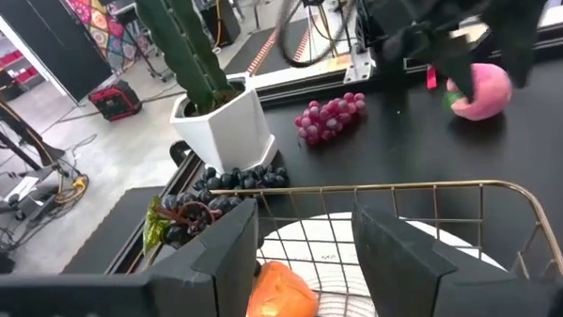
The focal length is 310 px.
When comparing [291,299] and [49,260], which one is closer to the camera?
[291,299]

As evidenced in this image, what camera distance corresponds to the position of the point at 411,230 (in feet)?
0.26

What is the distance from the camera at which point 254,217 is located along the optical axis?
0.09 meters

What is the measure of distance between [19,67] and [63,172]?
3307 mm

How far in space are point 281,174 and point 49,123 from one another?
17.921 ft

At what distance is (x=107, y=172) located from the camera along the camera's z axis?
9.131 ft

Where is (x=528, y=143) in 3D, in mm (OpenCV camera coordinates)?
(297, -18, 366)

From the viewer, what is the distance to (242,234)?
0.08 m

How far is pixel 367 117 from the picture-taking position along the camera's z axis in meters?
0.52

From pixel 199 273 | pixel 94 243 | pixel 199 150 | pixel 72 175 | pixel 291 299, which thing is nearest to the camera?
pixel 199 273

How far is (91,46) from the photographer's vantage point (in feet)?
15.46

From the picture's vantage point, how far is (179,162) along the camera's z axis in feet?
2.09

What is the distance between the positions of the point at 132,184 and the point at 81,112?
2.94 metres

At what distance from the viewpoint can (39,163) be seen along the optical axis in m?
3.16

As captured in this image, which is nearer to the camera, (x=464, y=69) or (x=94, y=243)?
(x=464, y=69)

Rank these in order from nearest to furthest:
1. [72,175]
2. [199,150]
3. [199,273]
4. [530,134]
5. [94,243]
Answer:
1. [199,273]
2. [530,134]
3. [199,150]
4. [94,243]
5. [72,175]

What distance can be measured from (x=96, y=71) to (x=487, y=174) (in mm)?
5704

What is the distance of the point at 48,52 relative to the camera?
169.03 inches

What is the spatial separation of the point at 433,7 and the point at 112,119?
4.17 m

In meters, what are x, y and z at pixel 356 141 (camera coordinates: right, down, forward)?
(0.119, -0.027, 0.484)

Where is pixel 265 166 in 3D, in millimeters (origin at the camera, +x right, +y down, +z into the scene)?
(-26, 12, 501)

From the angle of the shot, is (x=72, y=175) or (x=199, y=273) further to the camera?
(x=72, y=175)

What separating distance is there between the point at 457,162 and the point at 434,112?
0.11m
